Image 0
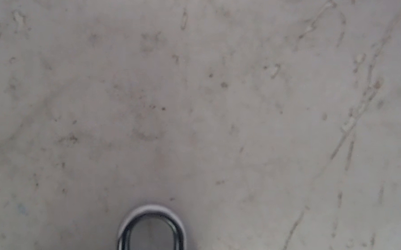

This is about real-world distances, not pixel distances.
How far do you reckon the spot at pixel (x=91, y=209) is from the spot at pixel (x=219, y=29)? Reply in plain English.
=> Between the spot at pixel (x=91, y=209) and the spot at pixel (x=219, y=29), the distance is 0.064m.
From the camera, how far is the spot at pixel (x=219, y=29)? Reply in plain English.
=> The range from the camera to the spot at pixel (x=219, y=29) is 0.091m.
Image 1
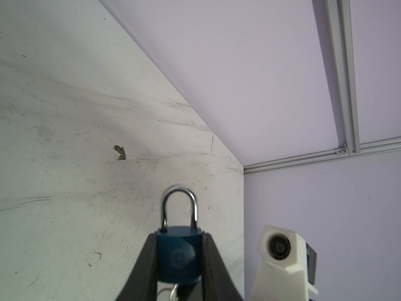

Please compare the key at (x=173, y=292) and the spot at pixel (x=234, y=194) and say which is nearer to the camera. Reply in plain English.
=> From the camera's viewpoint, the closer of the key at (x=173, y=292) and the spot at pixel (x=234, y=194) is the key at (x=173, y=292).
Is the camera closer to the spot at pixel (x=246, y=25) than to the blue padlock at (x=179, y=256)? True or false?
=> false
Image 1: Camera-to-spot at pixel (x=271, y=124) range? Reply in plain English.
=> From the lens, the spot at pixel (x=271, y=124) is about 0.634m away.
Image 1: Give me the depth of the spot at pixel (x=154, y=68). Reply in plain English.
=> The spot at pixel (x=154, y=68) lies at roughly 0.459m from the camera.
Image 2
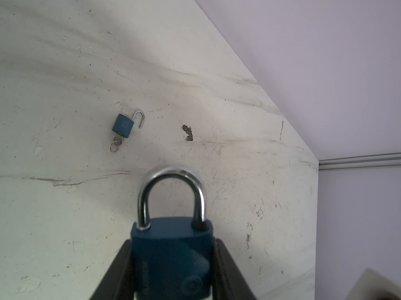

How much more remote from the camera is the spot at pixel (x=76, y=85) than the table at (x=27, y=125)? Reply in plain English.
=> The difference in camera distance, the spot at pixel (x=76, y=85) minus the table at (x=27, y=125), is 0.040m.
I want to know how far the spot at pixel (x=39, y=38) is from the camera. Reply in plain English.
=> The estimated depth of the spot at pixel (x=39, y=38) from the camera is 0.202m.
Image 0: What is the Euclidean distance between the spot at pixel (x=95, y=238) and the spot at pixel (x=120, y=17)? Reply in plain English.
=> The distance of the spot at pixel (x=95, y=238) from the spot at pixel (x=120, y=17) is about 0.064m.
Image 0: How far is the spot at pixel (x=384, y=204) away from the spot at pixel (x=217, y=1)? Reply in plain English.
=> The 3D distance between the spot at pixel (x=384, y=204) and the spot at pixel (x=217, y=1) comes to 0.077m.
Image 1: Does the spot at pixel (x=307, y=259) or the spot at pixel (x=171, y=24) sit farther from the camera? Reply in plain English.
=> Between the spot at pixel (x=307, y=259) and the spot at pixel (x=171, y=24), the greater distance from the camera belongs to the spot at pixel (x=171, y=24).
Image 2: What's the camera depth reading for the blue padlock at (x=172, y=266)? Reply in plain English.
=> Looking through the camera, the blue padlock at (x=172, y=266) is about 0.079m away.
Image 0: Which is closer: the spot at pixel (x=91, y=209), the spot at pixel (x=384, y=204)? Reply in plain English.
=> Of the spot at pixel (x=91, y=209) and the spot at pixel (x=384, y=204), the one in front from the camera's view is the spot at pixel (x=91, y=209).
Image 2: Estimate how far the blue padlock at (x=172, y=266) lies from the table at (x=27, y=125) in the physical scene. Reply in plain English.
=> The distance separating the table at (x=27, y=125) and the blue padlock at (x=172, y=266) is roughly 0.221m.
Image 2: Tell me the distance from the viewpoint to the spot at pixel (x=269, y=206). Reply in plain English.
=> The camera sees the spot at pixel (x=269, y=206) at a depth of 0.505m.
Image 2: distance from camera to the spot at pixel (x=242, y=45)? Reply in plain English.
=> The depth of the spot at pixel (x=242, y=45) is 0.502m.
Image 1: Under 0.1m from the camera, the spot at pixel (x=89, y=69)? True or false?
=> false
